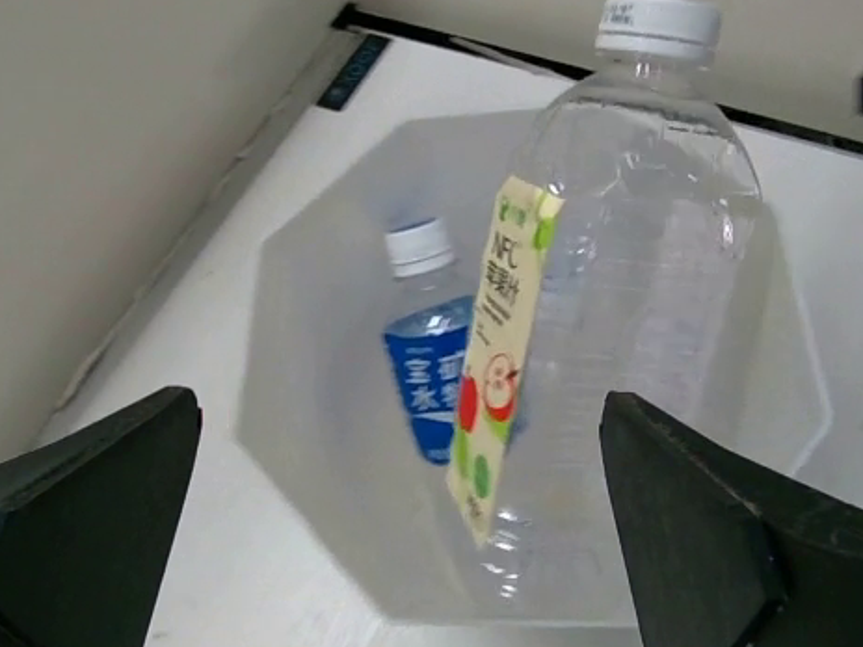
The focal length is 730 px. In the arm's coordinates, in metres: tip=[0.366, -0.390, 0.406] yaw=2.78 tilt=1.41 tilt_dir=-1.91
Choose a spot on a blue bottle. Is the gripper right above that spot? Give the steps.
Blue bottle: at (428, 322)
Going straight down, the gripper lands at: (492, 640)
Gap right in the picture ~ -0.015 m
Gap up in the picture ~ 0.118 m
Picture right, in the arm's axes = (cos(yaw), sin(yaw)) = (cos(2.78), sin(2.78)) = (-0.935, 0.354)
Picture up, in the arm's axes = (-sin(yaw), cos(yaw)) = (-0.354, -0.935)
Move = gap right * picture right + gap up * picture up = -0.015 * (-0.935, 0.354) + 0.118 * (-0.354, -0.935) = (-0.028, -0.116) m
New position = tip + move = (0.366, -0.390) + (-0.028, -0.116) = (0.338, -0.506) m
Distance to move = sqrt((-0.028)**2 + (-0.116)**2) = 0.119 m
Lined up (within 0.02 m)? 0.119 >= 0.02, so no
